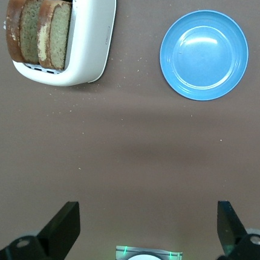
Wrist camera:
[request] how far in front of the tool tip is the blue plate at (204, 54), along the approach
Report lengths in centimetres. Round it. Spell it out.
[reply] Thirty-nine centimetres
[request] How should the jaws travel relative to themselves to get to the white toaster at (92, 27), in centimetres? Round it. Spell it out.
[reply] Left: twelve centimetres, up: twenty centimetres and forward: twenty-six centimetres
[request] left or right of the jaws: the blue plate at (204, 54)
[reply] Right
